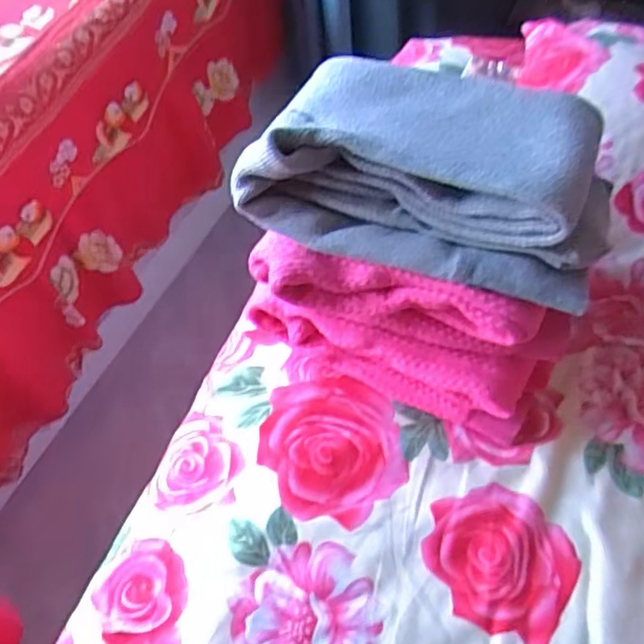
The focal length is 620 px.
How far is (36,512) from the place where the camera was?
0.992 meters

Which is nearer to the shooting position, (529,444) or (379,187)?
(379,187)

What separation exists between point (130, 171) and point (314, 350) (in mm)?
615

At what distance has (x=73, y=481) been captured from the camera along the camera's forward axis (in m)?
1.024

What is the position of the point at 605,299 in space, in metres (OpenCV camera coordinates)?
(0.262, -0.021, 0.573)

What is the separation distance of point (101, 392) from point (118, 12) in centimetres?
61.7

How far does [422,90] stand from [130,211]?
0.709 m

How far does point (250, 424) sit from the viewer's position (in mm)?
555

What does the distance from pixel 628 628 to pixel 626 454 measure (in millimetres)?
135

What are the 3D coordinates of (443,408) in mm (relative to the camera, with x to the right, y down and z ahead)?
(104, 74, 532)

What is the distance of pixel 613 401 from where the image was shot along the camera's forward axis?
543 mm

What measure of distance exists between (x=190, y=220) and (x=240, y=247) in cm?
10.7

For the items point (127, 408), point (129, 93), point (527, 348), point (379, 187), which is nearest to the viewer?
point (379, 187)

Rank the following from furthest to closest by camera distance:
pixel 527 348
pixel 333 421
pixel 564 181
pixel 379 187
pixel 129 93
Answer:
pixel 129 93 > pixel 333 421 > pixel 527 348 > pixel 379 187 > pixel 564 181

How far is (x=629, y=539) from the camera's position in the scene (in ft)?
1.573

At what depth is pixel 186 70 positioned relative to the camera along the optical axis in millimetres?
1076

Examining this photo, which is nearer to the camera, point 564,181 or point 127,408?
point 564,181

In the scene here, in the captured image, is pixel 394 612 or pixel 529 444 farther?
pixel 529 444

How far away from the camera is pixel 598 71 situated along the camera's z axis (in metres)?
0.629

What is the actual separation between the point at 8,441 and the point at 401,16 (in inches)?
45.56

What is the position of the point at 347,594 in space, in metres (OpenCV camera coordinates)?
(0.019, 0.205, 0.466)

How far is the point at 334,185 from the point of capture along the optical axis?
0.449 metres

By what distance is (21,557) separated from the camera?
0.944 m
